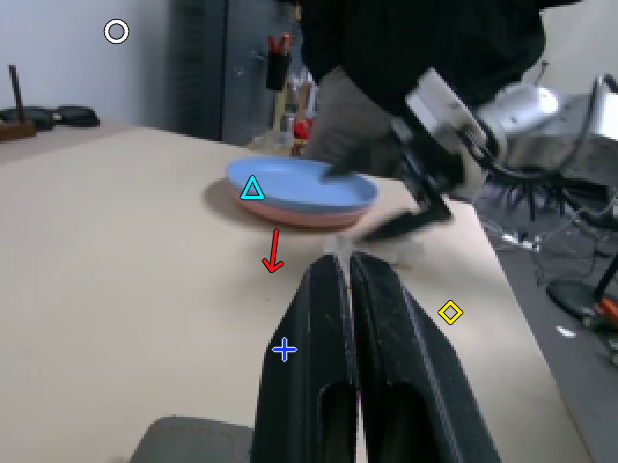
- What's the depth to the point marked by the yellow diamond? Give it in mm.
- About 325 mm
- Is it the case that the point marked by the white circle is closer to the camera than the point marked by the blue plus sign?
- No
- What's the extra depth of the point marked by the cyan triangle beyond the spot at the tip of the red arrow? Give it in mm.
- About 143 mm
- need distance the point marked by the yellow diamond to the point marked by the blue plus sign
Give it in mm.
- About 292 mm
